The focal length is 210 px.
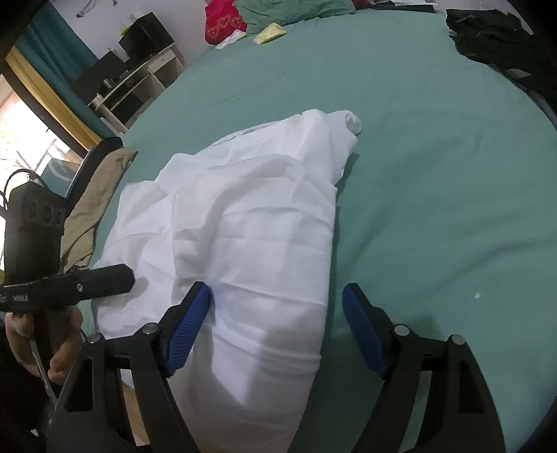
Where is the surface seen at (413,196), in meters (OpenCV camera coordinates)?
(0.095, -0.023, 0.125)

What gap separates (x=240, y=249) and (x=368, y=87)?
243mm

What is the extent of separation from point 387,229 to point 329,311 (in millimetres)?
64

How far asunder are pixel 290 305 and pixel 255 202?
5.7 centimetres

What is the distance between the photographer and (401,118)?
0.158m

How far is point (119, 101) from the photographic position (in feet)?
3.596

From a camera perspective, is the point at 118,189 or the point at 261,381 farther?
the point at 118,189

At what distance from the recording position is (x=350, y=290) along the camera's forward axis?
100 millimetres

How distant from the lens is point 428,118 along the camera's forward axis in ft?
0.479

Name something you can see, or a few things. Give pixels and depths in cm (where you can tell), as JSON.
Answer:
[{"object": "tan garment", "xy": [97, 194], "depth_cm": 34.2}, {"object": "green pillow", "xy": [288, 10]}]

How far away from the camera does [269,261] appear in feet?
0.345

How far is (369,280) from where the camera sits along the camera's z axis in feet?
0.387

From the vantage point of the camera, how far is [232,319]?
0.331ft

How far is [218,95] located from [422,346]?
47.4 centimetres

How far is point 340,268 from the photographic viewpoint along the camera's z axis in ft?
0.425

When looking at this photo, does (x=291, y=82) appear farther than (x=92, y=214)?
No

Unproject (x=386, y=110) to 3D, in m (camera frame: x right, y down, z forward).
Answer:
(0.111, -0.121, 0.172)

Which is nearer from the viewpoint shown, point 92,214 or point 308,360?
point 308,360
